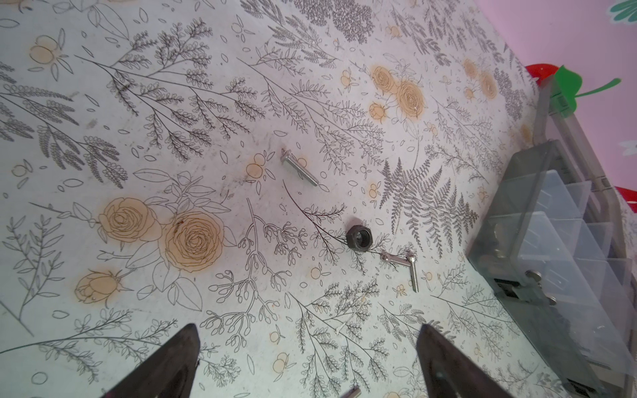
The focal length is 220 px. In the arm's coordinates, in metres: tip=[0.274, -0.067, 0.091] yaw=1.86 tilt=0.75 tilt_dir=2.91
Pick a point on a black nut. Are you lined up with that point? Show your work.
Black nut: pixel (359, 236)
Going straight down, the gripper lands at: (266, 294)
Gap right in the picture ≈ 0.082 m
Gap up in the picture ≈ 0.041 m
Picture right, in the arm's axes = (cos(yaw), sin(yaw)) = (cos(1.86), sin(1.86)) = (-0.285, 0.958)
Picture up, in the arm's axes = (-sin(yaw), cos(yaw)) = (-0.958, -0.285)
Move = gap right × picture right + gap up × picture up = 0.082 × (-0.285, 0.958) + 0.041 × (-0.958, -0.285) = (-0.063, 0.067) m
New position = tip + move = (0.274, -0.067) + (-0.063, 0.067) = (0.211, 0.000) m
Length of the move = √((-0.063)² + 0.067²) = 0.092 m
Lined up (within 0.02 m)? 0.092 ≥ 0.02, so no
